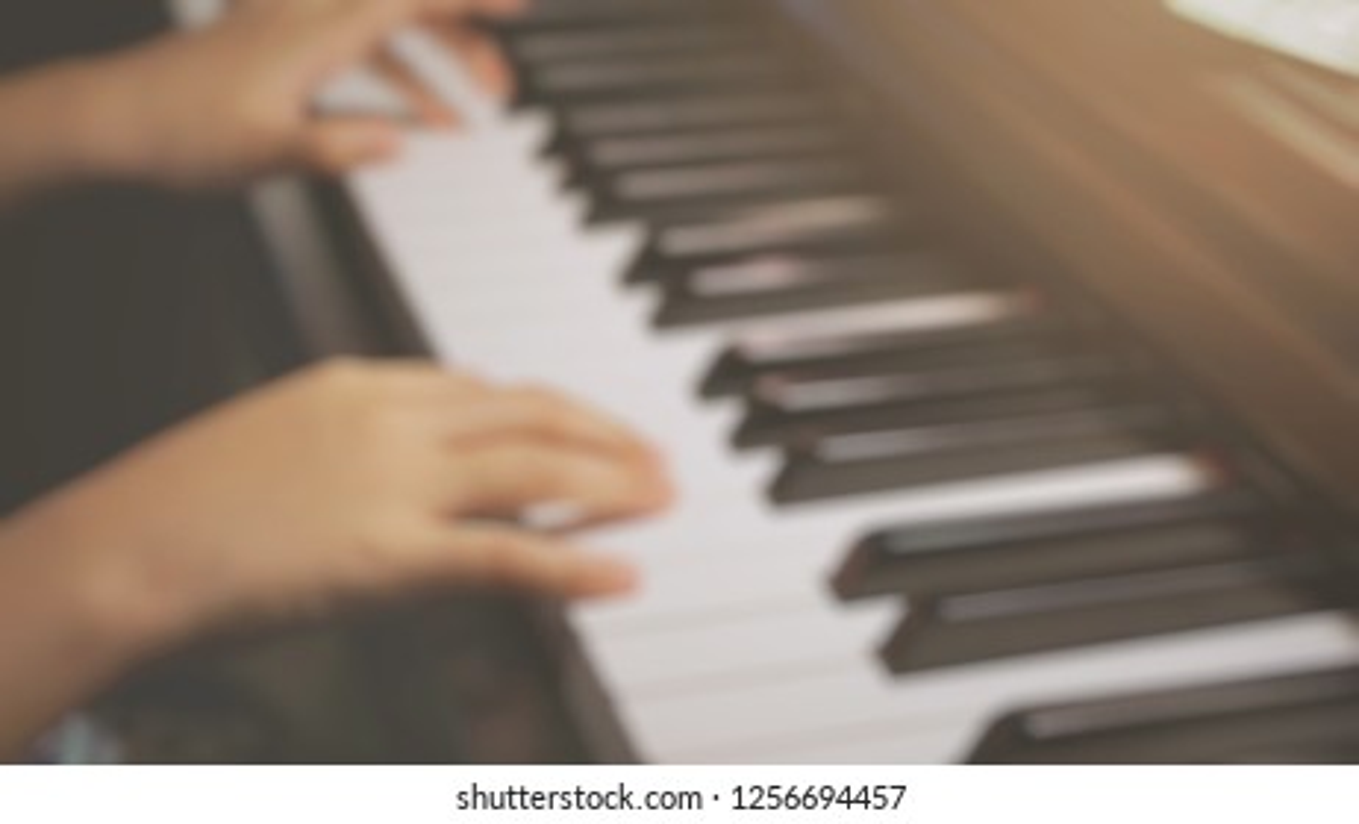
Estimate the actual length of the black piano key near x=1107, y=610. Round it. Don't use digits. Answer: four inches
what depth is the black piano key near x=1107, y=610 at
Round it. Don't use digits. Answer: twenty inches
